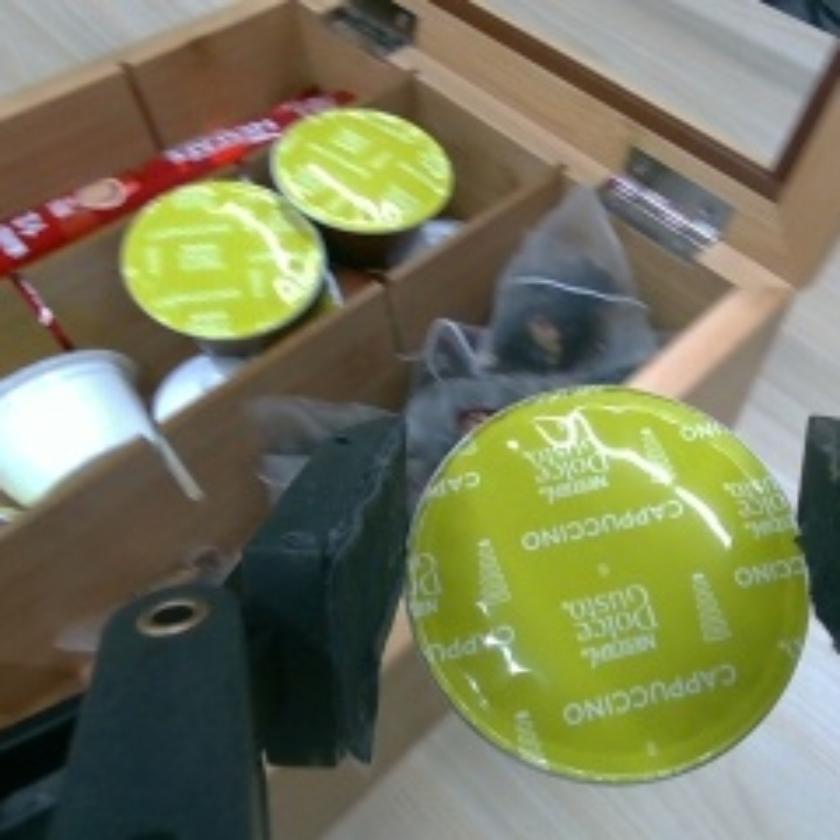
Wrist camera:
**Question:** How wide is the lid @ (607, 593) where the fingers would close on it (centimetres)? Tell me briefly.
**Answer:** The true width of the lid @ (607, 593) is 4.3 cm.

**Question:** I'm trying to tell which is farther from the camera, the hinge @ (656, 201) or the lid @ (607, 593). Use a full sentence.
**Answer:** Between the hinge @ (656, 201) and the lid @ (607, 593), the greater distance from the camera belongs to the hinge.

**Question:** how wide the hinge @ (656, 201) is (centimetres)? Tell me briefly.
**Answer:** Edge to edge, the hinge @ (656, 201) spans 1.9 cm.

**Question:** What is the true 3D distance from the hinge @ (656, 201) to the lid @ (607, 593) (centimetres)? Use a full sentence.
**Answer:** Measured point to point, the hinge @ (656, 201) and the lid @ (607, 593) are 17.2 cm apart.

